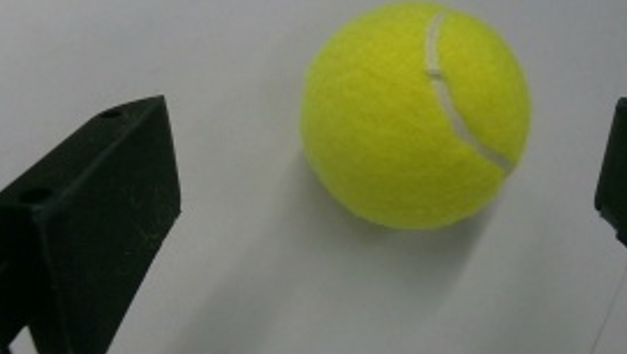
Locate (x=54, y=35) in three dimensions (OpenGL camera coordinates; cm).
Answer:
(-9.1, 5.0, -18.4)

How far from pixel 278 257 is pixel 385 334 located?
40mm

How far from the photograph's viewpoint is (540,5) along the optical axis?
0.23 meters

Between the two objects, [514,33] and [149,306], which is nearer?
[149,306]

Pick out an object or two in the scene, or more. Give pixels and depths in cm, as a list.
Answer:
- tennis ball [417, 116]: 11.8 cm

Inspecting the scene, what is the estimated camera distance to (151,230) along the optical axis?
0.09 metres

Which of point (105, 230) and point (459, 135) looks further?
point (459, 135)

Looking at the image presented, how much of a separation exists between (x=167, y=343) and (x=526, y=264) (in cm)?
11.7

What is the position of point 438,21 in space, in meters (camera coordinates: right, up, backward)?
(0.032, 0.039, -0.125)

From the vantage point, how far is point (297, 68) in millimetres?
191

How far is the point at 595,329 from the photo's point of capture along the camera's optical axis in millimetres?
160

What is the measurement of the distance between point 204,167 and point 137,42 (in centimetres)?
5.7

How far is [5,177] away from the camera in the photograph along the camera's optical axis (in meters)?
0.16

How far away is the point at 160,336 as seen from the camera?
144 mm

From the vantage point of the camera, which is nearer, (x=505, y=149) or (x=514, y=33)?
(x=505, y=149)

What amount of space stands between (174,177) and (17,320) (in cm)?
3.7

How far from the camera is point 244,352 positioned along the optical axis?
0.474ft

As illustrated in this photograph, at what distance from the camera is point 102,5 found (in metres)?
0.19
